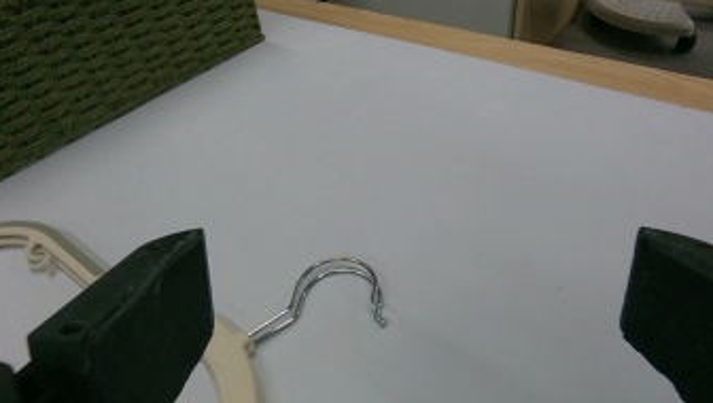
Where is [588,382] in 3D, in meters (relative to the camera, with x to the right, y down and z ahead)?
(0.109, 0.085, 0.207)

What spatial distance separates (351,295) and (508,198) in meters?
0.126

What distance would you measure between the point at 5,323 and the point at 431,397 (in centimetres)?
25.2

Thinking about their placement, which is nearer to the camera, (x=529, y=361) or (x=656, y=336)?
(x=656, y=336)

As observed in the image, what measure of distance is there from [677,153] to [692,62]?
1.573m

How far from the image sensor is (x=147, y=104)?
17.98 inches

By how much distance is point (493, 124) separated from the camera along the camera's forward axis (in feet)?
1.208

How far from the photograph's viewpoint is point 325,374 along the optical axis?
0.748 feet

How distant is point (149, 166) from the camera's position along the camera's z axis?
38.1 cm

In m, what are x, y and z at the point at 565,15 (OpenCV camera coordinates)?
(0.802, -0.710, 1.751)

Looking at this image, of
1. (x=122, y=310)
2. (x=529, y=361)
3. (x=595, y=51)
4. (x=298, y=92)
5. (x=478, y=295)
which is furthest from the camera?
(x=595, y=51)

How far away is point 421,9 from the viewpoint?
5.313 ft

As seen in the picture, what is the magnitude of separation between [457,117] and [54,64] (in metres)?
0.333

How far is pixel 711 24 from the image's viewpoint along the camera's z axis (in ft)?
5.563

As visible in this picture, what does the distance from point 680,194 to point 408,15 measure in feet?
5.012

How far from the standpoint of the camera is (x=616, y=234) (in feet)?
0.884

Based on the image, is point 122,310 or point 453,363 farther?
point 453,363

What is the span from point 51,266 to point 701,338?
349mm

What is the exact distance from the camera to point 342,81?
1.469 ft

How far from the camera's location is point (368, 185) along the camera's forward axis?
1.087 feet

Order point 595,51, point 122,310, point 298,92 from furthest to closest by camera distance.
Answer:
point 595,51 → point 298,92 → point 122,310

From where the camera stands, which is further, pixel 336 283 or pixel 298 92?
pixel 298 92

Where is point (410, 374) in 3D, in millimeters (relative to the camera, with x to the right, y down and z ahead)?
(27, 85, 223)
